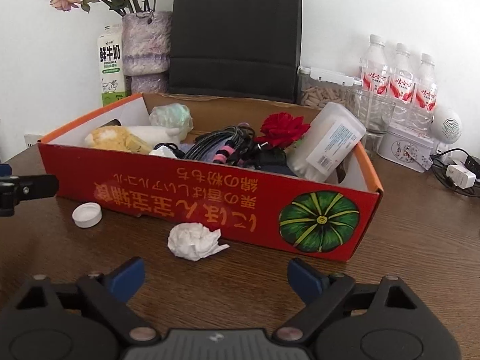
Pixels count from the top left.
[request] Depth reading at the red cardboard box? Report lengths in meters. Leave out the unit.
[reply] 0.182
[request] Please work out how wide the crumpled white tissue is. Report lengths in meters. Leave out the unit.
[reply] 0.028
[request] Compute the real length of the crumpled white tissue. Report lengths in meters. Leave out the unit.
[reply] 0.043
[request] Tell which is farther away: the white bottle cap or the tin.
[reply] tin
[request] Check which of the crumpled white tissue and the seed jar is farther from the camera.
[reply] seed jar
